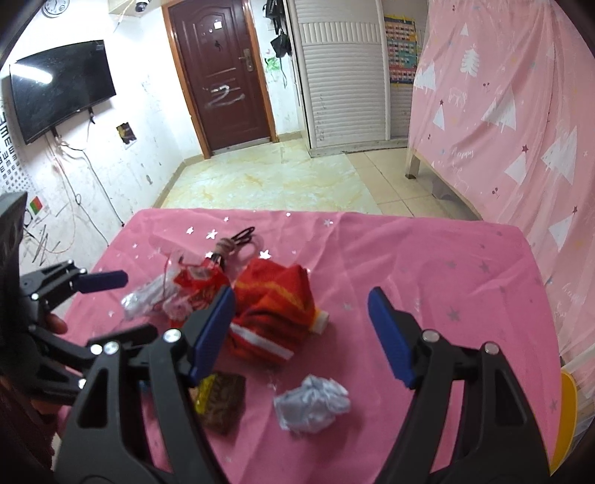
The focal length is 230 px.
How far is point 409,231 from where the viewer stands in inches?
8.27

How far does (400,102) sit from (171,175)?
2.455 m

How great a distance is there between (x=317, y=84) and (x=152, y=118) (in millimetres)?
1674

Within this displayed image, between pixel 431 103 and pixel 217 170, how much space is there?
6.546 feet

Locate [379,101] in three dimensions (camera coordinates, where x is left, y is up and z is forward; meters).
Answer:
(-0.689, 1.175, 1.693)

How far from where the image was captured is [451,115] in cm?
93.7

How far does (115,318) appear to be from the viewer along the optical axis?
0.579 ft

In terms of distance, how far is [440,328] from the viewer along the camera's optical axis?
139 millimetres

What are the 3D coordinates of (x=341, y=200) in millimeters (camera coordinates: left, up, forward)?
(-265, 231, 1506)

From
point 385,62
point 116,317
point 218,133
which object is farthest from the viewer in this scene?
point 218,133

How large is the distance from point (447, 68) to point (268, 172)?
63.86 inches

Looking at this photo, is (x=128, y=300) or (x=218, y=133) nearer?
(x=128, y=300)

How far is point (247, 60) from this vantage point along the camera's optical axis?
183.4 centimetres

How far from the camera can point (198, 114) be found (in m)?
2.156

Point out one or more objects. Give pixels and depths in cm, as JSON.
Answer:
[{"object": "crumpled paper ball", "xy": [312, 402], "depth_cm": 10.1}]

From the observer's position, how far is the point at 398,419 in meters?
0.100

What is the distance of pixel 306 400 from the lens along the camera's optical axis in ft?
0.336

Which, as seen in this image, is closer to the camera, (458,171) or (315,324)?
(315,324)
